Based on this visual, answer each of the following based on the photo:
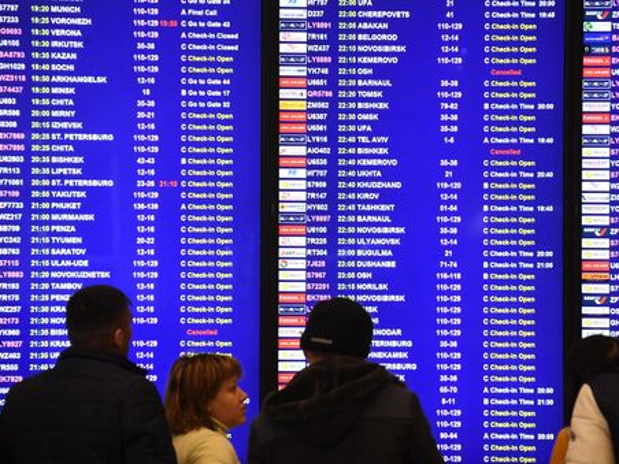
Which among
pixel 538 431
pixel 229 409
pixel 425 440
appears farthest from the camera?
pixel 538 431

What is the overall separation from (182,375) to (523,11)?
373 cm

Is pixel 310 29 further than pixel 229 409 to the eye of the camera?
Yes

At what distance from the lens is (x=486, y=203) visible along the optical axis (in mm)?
10348

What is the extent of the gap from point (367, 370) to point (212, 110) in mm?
4203

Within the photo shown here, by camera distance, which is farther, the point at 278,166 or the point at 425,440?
the point at 278,166

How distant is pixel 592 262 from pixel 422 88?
1.32 metres

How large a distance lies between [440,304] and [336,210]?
2.51 feet

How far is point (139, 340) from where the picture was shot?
401 inches

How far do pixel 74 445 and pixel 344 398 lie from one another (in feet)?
3.46

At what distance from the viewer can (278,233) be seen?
10.3m

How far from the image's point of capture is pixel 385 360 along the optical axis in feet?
33.5

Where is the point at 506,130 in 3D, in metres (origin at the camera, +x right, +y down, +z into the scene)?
(1.07, -0.55, 10.35)

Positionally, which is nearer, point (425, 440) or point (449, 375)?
point (425, 440)

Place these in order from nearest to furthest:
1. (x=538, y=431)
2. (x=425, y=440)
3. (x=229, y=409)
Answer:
(x=425, y=440)
(x=229, y=409)
(x=538, y=431)

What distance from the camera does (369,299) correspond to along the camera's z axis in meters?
10.2

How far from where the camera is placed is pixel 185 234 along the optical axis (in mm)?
10275

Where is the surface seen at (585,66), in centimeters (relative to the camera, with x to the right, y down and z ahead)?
(151, -91, 1038)

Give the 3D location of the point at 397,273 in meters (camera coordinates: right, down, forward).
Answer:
(0.48, 0.22, 10.26)

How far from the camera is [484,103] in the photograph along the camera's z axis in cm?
1036

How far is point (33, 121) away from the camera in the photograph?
402 inches

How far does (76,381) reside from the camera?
6.74m

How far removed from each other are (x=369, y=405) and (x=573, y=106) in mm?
4382
